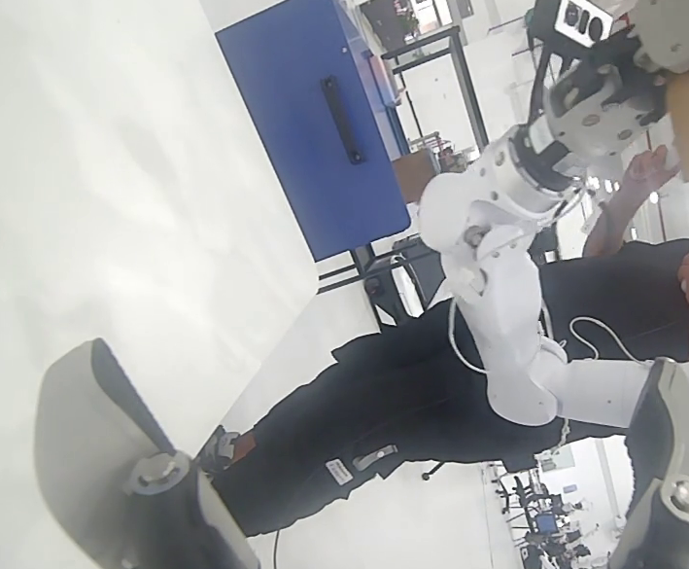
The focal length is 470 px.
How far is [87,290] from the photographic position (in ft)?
1.086

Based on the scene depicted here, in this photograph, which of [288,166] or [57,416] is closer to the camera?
[57,416]

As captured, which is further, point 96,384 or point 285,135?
point 285,135

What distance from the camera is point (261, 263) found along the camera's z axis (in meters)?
0.584

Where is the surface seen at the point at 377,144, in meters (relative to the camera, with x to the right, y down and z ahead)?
(0.058, -0.239, 0.833)

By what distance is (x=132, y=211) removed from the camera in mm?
404

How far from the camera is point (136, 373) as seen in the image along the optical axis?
339 millimetres

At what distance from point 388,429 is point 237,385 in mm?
457

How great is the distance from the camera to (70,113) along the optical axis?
1.242 ft

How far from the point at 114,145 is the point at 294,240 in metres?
0.321

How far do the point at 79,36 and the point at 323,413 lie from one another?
2.272 feet

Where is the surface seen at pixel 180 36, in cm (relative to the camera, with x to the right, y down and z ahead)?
(-18.5, -28.1, 59.4)

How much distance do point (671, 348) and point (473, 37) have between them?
278.77 inches

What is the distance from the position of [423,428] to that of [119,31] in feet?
2.196

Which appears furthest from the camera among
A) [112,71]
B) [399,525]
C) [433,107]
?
[433,107]

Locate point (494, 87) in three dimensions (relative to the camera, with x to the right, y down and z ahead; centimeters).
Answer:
(215.5, -286.4, 678.1)

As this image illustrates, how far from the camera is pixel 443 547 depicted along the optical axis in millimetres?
3163

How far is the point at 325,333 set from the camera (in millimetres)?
2723

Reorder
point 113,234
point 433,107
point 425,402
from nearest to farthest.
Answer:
1. point 113,234
2. point 425,402
3. point 433,107

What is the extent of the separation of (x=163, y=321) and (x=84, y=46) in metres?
0.230

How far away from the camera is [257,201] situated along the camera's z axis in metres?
0.632

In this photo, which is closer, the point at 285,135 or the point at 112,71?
the point at 112,71

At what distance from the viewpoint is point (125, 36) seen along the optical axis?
48.5 centimetres
